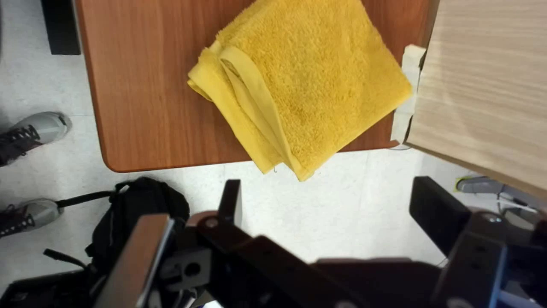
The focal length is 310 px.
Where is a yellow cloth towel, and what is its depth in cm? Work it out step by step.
Position in the image: (299, 76)
Endpoints: (232, 129), (369, 20)
Span in pixels = sqrt((369 - 232)^2 + (129 - 20)^2) = 175 px
Actual span ≈ 18.0 cm
Distance from the camera = focal length * actual span / span in pixels = 310 * 18.0 / 175 = 31.9 cm
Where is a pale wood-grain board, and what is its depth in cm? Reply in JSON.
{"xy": [479, 121], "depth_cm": 35.1}
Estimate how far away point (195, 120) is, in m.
0.314
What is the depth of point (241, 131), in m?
0.308
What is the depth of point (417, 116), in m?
0.413
